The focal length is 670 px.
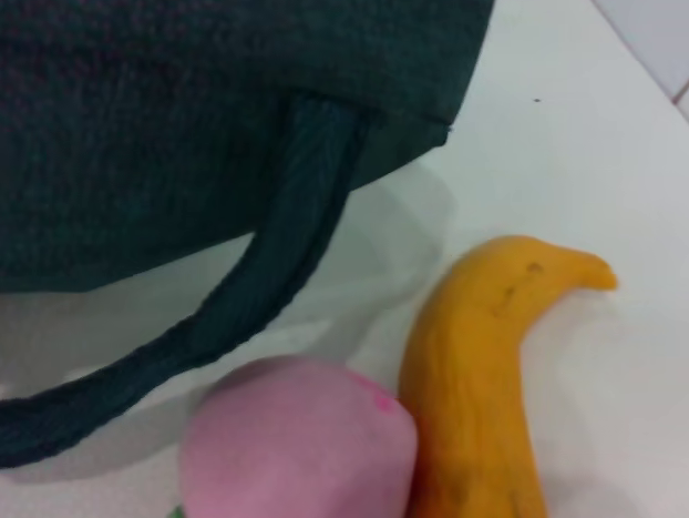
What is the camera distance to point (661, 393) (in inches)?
10.06

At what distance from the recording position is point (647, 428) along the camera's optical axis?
245 mm

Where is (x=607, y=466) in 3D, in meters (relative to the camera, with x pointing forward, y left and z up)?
(0.233, -0.091, -0.072)

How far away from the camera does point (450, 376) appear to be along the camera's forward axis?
0.202 metres

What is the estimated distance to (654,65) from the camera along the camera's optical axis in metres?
0.364

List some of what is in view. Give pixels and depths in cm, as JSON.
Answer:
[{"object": "banana", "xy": [477, 367], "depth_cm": 20.5}]

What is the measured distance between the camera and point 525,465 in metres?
0.194

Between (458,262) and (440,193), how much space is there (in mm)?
51

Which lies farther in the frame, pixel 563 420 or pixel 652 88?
pixel 652 88

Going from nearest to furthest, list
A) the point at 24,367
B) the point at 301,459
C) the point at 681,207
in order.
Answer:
the point at 301,459 → the point at 24,367 → the point at 681,207

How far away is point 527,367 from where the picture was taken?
247 millimetres

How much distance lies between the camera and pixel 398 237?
0.871 feet

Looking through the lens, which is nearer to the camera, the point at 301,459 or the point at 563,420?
the point at 301,459

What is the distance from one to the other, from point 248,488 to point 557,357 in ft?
0.435

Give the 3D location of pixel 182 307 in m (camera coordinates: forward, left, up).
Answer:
(0.231, 0.056, -0.017)

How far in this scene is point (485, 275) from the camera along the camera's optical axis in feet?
0.757

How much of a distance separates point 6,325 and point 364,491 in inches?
4.93

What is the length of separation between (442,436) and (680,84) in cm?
25.9
